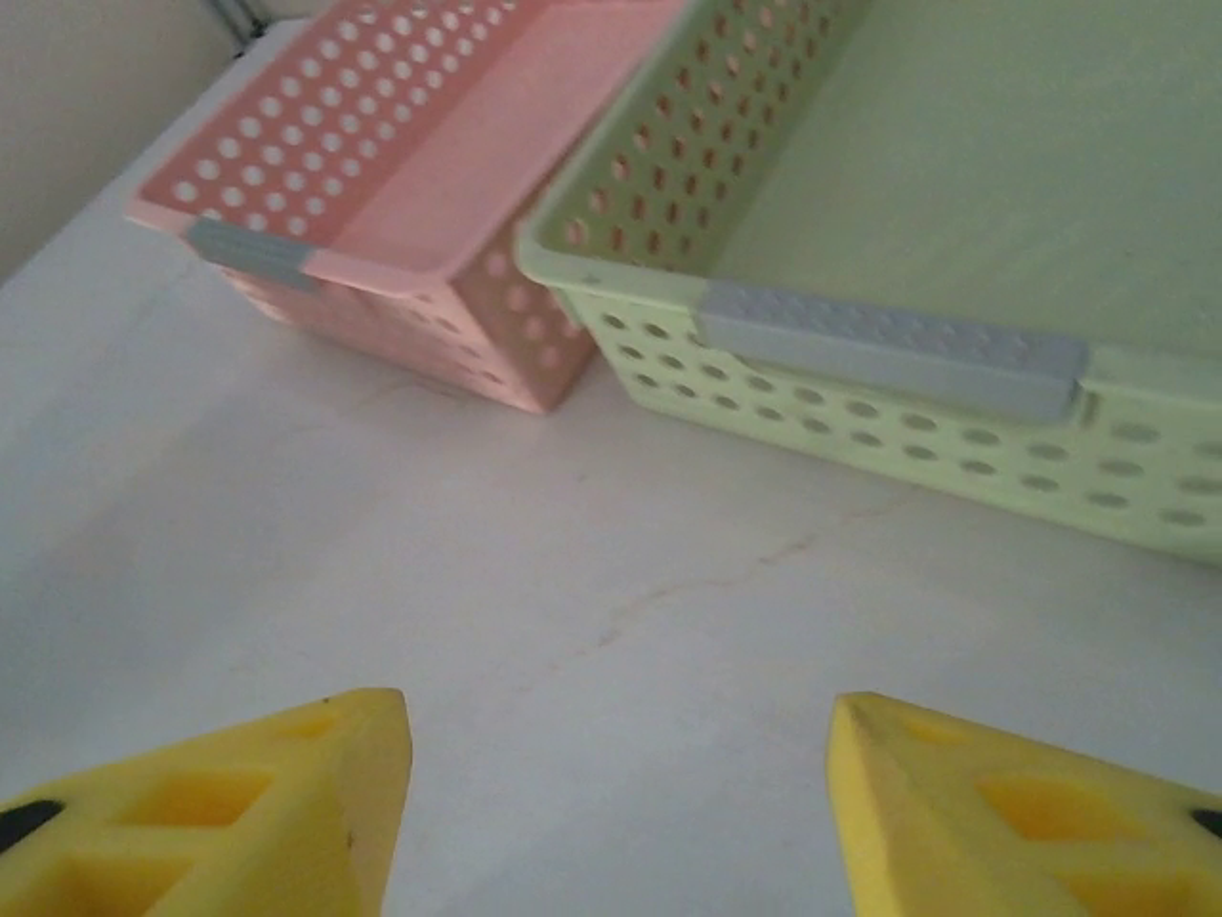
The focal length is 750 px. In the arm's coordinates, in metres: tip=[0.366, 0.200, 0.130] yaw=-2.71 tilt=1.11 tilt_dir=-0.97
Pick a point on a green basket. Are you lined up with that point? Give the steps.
Green basket: at (888, 237)
Spot straight below the gripper: (763, 854)
Gap right in the image: about 0.068 m
Gap up in the image: about 0.195 m
Image right, in the arm's axes = (cos(yaw), sin(yaw)) = (cos(-2.71), sin(-2.71)) = (-0.908, -0.418)
Image up, in the arm's axes = (-sin(yaw), cos(yaw)) = (0.418, -0.908)
Move = gap right * image right + gap up * image up = 0.068 * (-0.908, -0.418) + 0.195 * (0.418, -0.908) = (0.020, -0.205) m
New position = tip + move = (0.366, 0.200) + (0.020, -0.205) = (0.386, -0.005) m
Length of the move = sqrt(0.020^2 + (-0.205)^2) = 0.206 m
Lined up (within 0.02 m)? 0.206 >= 0.02, so no
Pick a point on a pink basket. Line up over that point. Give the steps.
Pink basket: at (358, 191)
Spot straight below the gripper: (763, 854)
Gap right in the image: about -0.179 m
Gap up in the image: about 0.319 m
Image right, in the arm's axes = (cos(yaw), sin(yaw)) = (cos(-2.71), sin(-2.71)) = (-0.908, -0.418)
Image up, in the arm's axes = (-sin(yaw), cos(yaw)) = (0.418, -0.908)
Move = gap right * image right + gap up * image up = -0.179 * (-0.908, -0.418) + 0.319 * (0.418, -0.908) = (0.296, -0.215) m
New position = tip + move = (0.366, 0.200) + (0.296, -0.215) = (0.662, -0.015) m
Length of the move = sqrt(0.296^2 + (-0.215)^2) = 0.366 m
Already lined up (within 0.02 m)? 0.366 >= 0.02, so no
